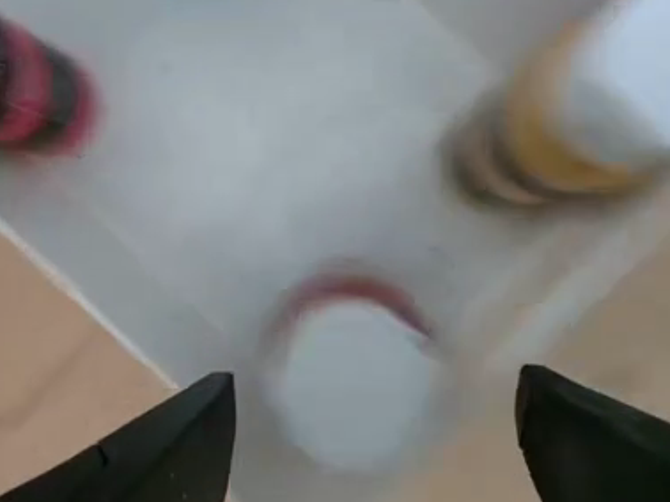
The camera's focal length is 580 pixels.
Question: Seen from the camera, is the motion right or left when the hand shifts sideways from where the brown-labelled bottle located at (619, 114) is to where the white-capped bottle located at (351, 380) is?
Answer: left

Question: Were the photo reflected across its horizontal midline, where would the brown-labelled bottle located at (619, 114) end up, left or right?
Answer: right

